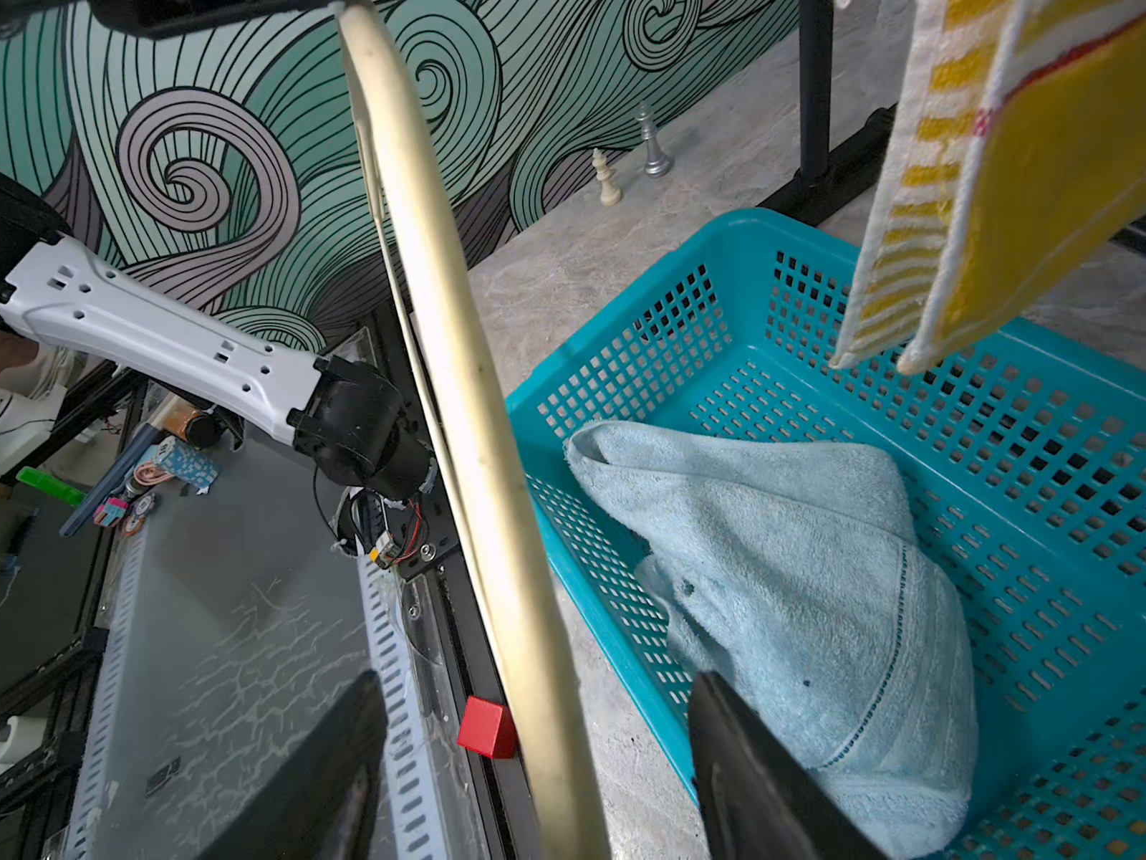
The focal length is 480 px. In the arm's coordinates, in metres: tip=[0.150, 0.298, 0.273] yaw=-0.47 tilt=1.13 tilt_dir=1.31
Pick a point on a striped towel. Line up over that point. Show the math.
Striped towel: pixel (1048, 130)
Where the gripper would land: (677, 758)
Offset right in the picture ≈ 0.143 m
Offset up in the picture ≈ 0.120 m
Picture right, in the arm's axes = (cos(yaw), sin(yaw)) = (cos(-0.47), sin(-0.47)) = (0.892, -0.453)
Picture up, in the arm's axes = (-sin(yaw), cos(yaw)) = (0.453, 0.892)
Move = offset right · picture right + offset up · picture up = 0.143 · (0.892, -0.453) + 0.120 · (0.453, 0.892) = (0.182, 0.042) m
Target = tip + move = (0.150, 0.298) + (0.182, 0.042) = (0.332, 0.340) m
Length of the move = √(0.182² + 0.042²) = 0.187 m
Already lined up (within 0.02 m)? 0.187 ≥ 0.02, so no
